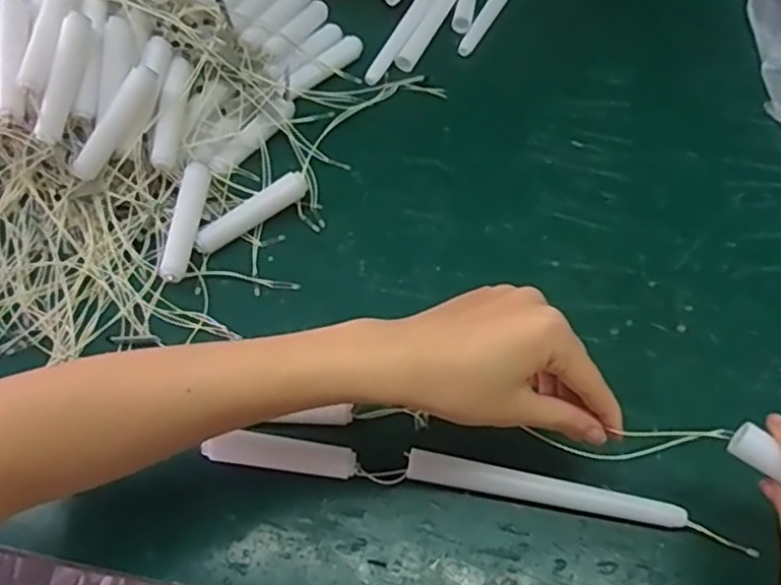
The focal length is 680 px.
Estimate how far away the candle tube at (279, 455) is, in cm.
39.7
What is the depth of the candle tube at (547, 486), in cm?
38.0
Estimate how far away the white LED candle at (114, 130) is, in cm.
46.9
